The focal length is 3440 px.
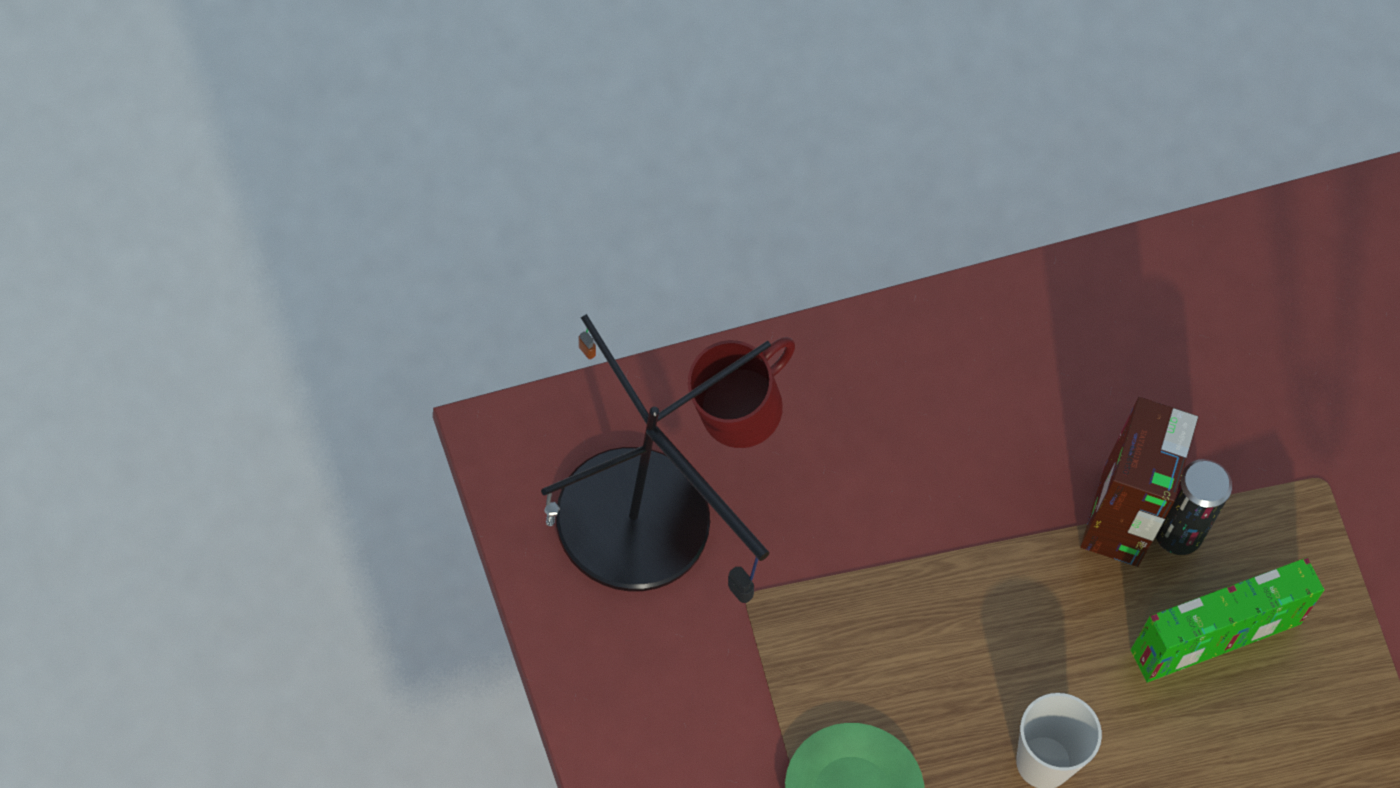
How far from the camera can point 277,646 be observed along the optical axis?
4.410 metres

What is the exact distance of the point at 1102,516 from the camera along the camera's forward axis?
3.505 meters

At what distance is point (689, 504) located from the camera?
355.0cm

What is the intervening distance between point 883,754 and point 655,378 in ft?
1.557

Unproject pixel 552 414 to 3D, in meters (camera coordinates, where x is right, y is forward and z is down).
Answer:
(-0.154, 3.594, 0.021)

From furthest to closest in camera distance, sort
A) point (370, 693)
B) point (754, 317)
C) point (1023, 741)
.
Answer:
point (754, 317)
point (370, 693)
point (1023, 741)

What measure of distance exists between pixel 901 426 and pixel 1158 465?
311mm

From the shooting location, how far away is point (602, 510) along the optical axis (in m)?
3.537

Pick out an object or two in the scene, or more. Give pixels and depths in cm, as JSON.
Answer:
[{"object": "box", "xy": [1226, 619], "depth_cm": 346.0}, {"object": "plug", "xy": [587, 345], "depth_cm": 334.7}]

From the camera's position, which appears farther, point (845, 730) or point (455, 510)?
point (455, 510)

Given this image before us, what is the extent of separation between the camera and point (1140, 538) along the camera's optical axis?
352.1 centimetres

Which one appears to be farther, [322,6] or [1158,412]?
[322,6]

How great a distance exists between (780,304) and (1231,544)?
1.211 m

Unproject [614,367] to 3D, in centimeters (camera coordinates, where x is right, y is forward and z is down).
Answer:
(-8.3, 333.1, -2.6)

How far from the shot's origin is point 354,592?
4452 mm

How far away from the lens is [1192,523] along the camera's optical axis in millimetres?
3513

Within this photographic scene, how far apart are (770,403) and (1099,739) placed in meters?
0.464

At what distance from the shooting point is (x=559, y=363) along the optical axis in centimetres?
462.3
